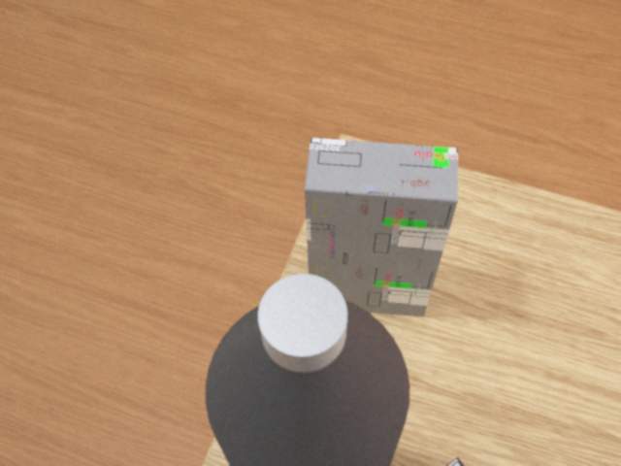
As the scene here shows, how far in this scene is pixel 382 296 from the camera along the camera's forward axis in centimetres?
56.2

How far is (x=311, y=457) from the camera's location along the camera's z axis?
288mm

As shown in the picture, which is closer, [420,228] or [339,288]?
[420,228]

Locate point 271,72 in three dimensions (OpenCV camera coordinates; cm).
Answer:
(-9.9, -40.4, 188.1)

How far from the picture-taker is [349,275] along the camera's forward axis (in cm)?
53.6

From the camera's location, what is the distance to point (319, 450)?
11.27 inches

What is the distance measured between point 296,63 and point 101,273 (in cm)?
71.9

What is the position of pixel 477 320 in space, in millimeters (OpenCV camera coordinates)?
(131, 69, 586)

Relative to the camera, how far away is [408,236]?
1.571 ft

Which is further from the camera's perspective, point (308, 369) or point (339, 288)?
point (339, 288)

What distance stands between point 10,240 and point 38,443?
1.534 ft

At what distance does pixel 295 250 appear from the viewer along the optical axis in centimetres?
61.9

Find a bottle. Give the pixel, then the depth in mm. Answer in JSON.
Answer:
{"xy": [308, 382], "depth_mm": 266}

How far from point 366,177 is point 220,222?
1.244 meters

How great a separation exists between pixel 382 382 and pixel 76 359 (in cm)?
133.5

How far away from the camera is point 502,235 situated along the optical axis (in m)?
0.623

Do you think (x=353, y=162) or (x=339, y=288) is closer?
(x=353, y=162)

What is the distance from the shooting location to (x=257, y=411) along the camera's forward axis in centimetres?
28.3
